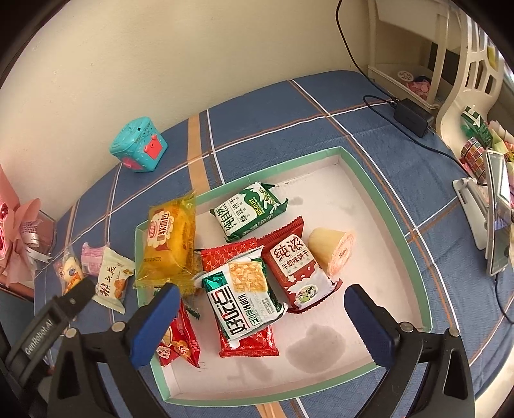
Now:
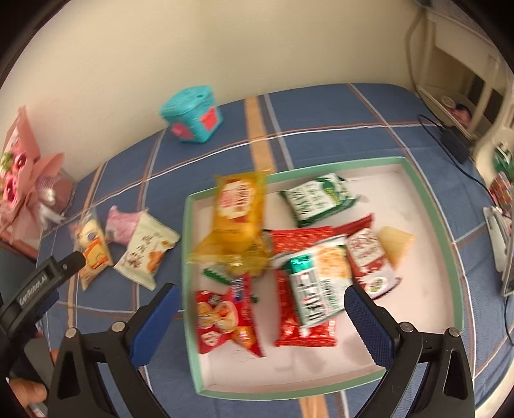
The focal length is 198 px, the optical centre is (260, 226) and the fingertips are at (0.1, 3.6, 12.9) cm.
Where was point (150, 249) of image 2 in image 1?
[114, 278]
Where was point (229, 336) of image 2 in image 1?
[173, 350]
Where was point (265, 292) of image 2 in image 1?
[205, 308]
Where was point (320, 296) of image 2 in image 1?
[238, 311]
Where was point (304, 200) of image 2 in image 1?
[228, 216]
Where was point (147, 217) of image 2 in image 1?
[109, 250]
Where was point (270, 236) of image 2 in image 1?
[201, 256]
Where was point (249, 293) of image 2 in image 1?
[187, 310]
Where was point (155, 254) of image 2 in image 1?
[119, 282]
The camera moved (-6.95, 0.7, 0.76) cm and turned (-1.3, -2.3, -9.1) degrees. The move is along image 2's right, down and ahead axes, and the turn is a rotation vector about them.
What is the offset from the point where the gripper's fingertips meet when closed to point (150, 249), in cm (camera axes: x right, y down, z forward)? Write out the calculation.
Same point in image 1: (114, 278)
Lens distortion: too large to triangulate
Depth by eye ≈ 22.4 cm
Right of the camera ≈ -14.1 cm
Down from the camera ≈ 2.8 cm
From the fingertips = (right, down, depth) − fingertips = (-14.1, 2.8, 22.4) − (0.1, 3.6, 12.9) = (-14.2, -0.8, 9.5) cm
Is that point where the fingertips would close? no
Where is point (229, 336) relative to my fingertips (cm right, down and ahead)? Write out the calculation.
Same point in image 1: (173, 350)
Lens distortion: too large to triangulate
Depth by eye ≈ 15.0 cm
Right of the camera ≈ -2.7 cm
Down from the camera ≈ 9.4 cm
From the fingertips = (right, down, depth) − fingertips = (-2.7, 9.4, 15.0) − (0.1, 3.6, 12.9) = (-2.8, 5.8, 2.1) cm
Is that point where the fingertips would close? no
